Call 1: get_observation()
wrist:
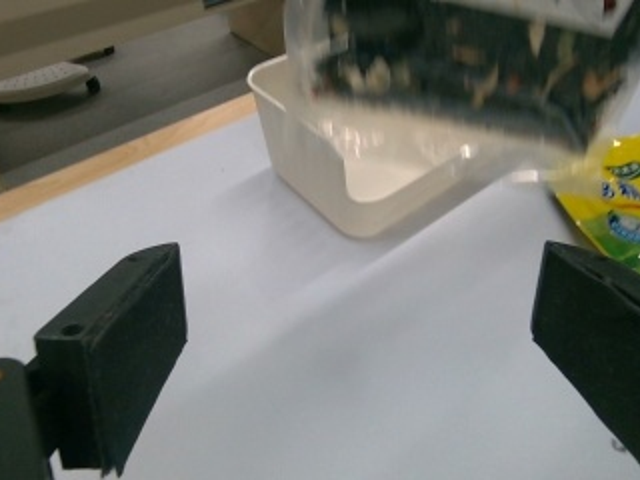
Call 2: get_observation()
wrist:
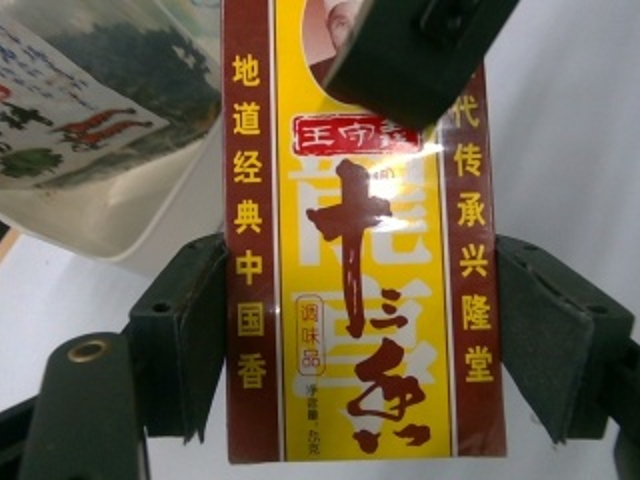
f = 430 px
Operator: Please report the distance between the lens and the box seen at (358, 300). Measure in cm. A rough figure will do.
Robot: about 8 cm
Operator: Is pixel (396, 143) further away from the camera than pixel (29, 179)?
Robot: no
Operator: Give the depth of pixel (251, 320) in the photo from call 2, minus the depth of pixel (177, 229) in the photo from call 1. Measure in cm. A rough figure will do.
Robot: -27 cm
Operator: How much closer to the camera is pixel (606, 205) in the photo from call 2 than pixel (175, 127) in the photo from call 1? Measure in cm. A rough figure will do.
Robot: 31 cm
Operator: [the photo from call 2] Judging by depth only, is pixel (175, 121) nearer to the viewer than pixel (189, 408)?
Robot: no
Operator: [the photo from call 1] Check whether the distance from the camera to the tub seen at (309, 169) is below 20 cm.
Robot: no
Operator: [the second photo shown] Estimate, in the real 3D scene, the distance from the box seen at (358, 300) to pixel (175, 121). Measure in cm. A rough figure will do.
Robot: about 17 cm
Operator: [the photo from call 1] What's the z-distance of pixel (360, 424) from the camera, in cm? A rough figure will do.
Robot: about 24 cm
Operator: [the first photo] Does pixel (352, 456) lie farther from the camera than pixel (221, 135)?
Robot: no
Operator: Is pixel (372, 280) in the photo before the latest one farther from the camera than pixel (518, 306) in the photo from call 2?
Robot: yes
